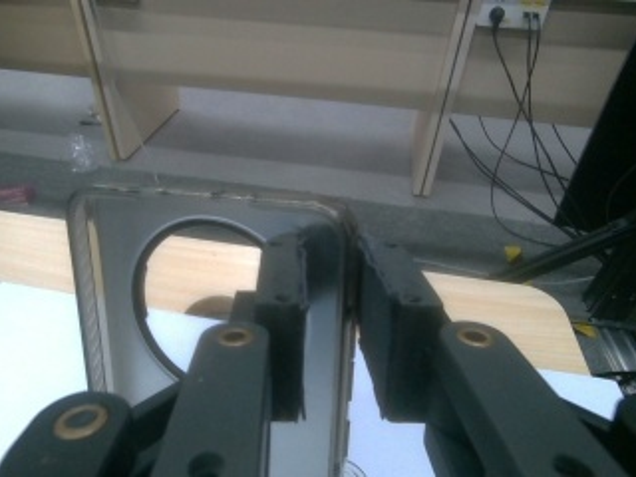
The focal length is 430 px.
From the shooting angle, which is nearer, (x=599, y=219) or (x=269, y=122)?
(x=599, y=219)

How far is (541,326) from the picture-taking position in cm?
31.4

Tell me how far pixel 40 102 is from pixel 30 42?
2.429 ft

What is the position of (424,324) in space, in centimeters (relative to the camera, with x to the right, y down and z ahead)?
(1.8, 1.5, 7.6)

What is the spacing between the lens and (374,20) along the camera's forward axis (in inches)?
51.60

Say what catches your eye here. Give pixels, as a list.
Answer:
- plate (209, 211)

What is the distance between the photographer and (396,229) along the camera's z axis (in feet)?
4.95

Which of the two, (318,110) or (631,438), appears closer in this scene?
(631,438)

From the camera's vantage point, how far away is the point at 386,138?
81.14 inches

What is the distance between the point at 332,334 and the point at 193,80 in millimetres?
1591

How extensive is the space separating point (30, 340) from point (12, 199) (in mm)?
1486

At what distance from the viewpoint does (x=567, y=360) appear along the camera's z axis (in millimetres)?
294

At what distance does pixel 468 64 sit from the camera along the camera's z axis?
1.34 metres

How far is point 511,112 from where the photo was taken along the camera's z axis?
1.40 m

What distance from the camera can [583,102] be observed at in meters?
1.36

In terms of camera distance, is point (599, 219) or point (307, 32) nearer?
point (599, 219)

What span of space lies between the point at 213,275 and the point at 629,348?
3.816 feet

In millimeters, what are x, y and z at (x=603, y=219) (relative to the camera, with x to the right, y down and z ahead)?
(769, -51, 1214)
